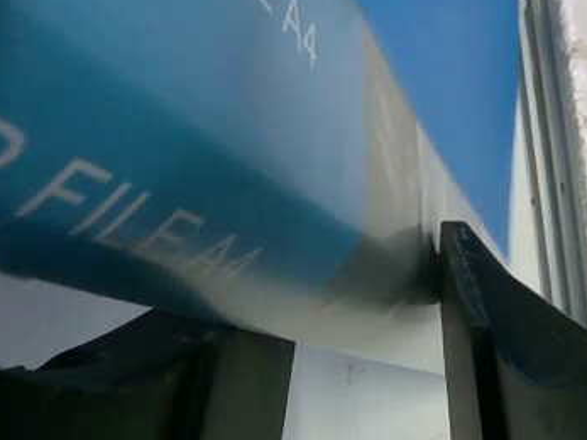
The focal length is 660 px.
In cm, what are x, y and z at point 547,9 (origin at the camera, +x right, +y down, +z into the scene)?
(14.0, -11.6, 34.2)

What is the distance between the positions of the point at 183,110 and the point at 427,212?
8.1 centimetres

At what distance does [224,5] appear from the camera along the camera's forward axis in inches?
2.74

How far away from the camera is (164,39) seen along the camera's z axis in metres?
0.061

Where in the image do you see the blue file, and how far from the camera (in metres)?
[102, 4], 0.055 metres

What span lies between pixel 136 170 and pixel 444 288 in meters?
0.056

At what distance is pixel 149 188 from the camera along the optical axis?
6.5cm

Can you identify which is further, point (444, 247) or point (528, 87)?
point (528, 87)

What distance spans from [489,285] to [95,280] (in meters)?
0.058

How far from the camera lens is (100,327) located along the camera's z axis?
21.6 centimetres

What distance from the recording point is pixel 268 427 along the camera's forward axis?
0.331 feet

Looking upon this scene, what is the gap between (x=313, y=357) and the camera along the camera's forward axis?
25.3cm

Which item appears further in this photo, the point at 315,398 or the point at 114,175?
the point at 315,398

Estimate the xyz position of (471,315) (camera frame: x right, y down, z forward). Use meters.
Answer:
(0.025, 0.013, 0.090)

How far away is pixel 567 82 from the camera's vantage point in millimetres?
338

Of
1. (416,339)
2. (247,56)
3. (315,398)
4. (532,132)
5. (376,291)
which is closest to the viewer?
(247,56)

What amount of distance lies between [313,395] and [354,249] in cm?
16.0

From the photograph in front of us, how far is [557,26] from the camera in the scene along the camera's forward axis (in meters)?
0.341
